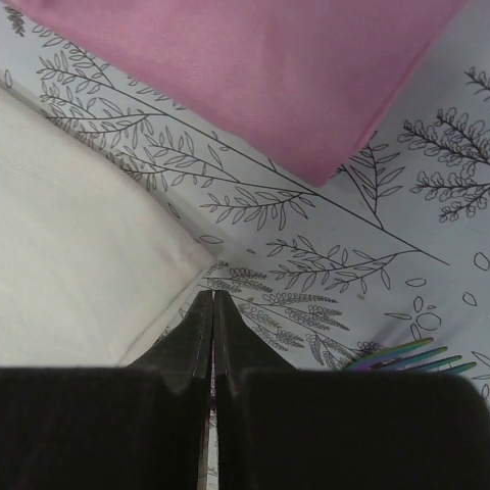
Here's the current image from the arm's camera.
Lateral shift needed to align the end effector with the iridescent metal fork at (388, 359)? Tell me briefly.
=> 2.7 in right, more or less.
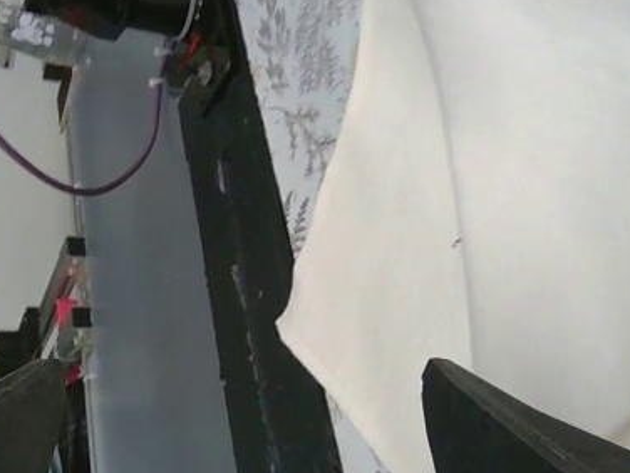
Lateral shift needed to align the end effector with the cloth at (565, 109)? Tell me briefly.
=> 4.5 in right, more or less.
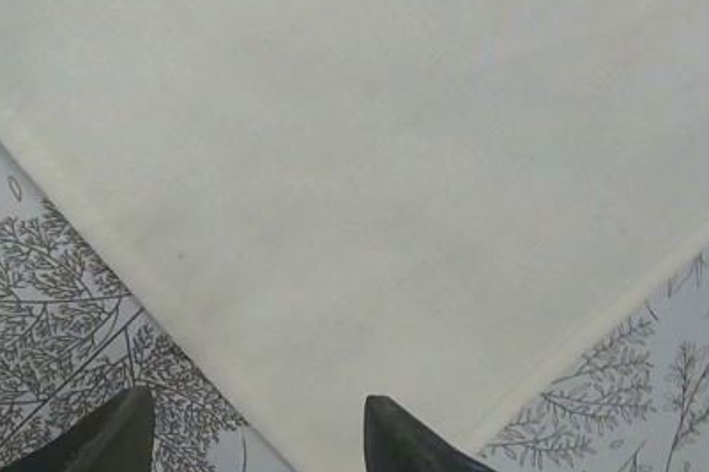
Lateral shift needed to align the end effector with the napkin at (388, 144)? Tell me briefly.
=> 1.6 in right, more or less.
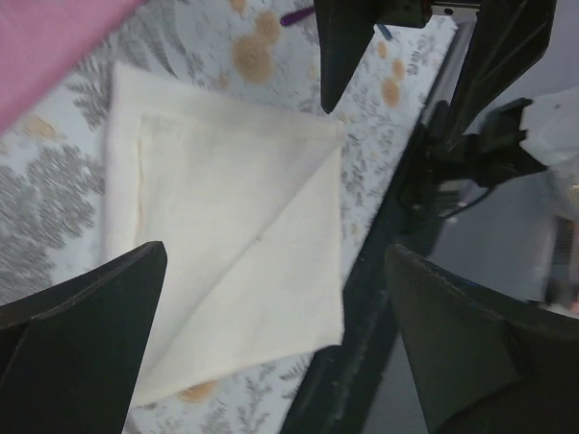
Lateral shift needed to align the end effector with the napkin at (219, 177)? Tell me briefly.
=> 1.9 in left, more or less.
